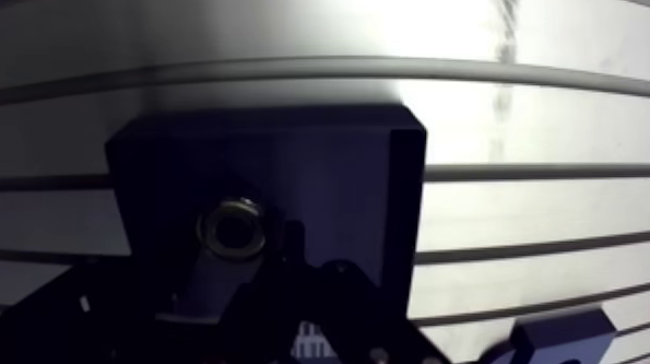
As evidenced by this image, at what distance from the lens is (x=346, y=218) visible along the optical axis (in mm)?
196

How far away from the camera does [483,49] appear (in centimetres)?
16.8

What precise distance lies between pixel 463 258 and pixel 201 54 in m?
0.171

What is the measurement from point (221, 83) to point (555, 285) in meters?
0.231

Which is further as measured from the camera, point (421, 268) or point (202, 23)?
point (421, 268)

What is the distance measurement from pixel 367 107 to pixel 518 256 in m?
0.130

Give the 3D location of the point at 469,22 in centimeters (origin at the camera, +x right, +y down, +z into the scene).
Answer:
(6.2, -6.8, 16.3)

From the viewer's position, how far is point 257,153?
0.180 m

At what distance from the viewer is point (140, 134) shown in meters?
0.152

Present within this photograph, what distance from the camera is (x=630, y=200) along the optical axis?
8.26 inches

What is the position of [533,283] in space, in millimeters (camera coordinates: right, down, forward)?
(130, 63, 232)

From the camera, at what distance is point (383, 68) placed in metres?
0.175

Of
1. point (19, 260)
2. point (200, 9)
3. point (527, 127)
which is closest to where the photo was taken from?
point (200, 9)

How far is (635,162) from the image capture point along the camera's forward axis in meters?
0.197

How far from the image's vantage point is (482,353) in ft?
0.848

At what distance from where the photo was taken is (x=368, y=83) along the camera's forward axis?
0.571ft

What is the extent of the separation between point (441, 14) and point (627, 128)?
129 millimetres

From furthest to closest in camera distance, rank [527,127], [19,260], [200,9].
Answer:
[19,260] > [527,127] > [200,9]

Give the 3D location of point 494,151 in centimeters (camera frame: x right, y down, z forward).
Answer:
(8.2, -1.5, 19.0)

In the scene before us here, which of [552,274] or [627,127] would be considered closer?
[627,127]

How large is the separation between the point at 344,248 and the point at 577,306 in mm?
185

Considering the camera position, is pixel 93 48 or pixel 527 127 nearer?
pixel 93 48

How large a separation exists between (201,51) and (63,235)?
13.2cm
